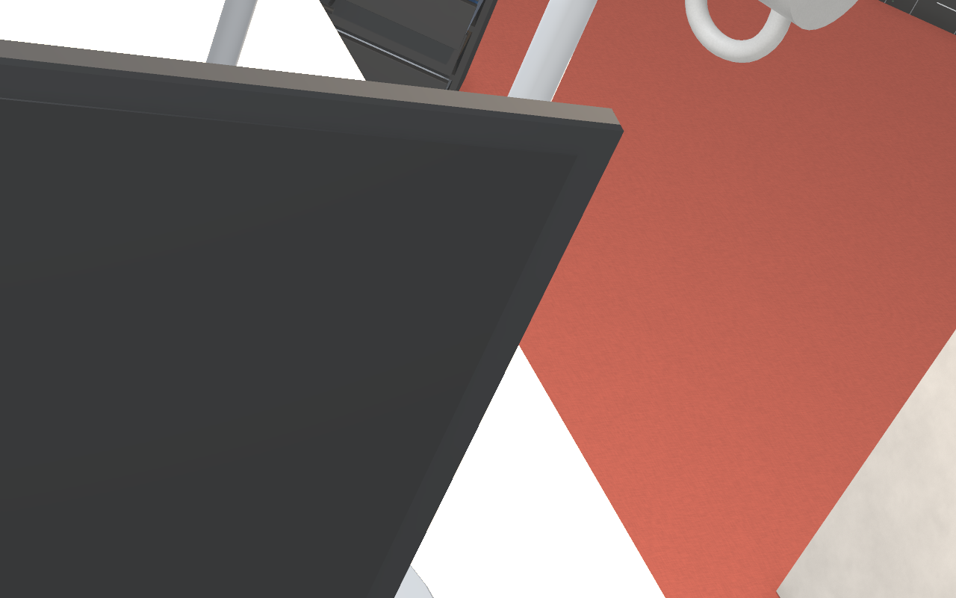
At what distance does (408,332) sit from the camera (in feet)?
1.473

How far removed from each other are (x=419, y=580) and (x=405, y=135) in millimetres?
536

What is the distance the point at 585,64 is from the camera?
10.609 ft

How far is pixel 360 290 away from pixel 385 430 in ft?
0.172

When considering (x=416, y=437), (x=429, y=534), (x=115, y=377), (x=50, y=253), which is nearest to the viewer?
(x=50, y=253)

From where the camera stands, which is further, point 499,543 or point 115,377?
point 499,543

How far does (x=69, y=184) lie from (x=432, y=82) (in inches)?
98.28

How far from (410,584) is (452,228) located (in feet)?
1.657

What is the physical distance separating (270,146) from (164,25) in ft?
2.801

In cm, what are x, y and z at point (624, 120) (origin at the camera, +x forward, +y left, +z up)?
(313.9, -24.9, 30.2)

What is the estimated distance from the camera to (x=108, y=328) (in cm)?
41.9

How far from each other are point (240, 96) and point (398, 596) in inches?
21.58

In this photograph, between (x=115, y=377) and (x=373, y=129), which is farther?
(x=115, y=377)

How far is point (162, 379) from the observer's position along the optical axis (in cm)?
43.5

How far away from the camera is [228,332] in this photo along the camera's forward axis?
43.1 cm

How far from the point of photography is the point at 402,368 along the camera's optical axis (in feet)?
1.502

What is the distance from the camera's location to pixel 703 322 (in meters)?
2.782

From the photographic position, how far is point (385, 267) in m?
0.431

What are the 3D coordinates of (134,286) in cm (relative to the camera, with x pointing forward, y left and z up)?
(41.2, 7.6, 0.3)

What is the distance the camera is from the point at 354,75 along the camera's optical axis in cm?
125.5

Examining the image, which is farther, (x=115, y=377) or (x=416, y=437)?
(x=416, y=437)

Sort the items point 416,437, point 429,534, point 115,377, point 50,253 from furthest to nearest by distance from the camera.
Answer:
point 429,534 → point 416,437 → point 115,377 → point 50,253

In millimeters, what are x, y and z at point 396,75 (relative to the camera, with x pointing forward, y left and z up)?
(2872, 127, 346)
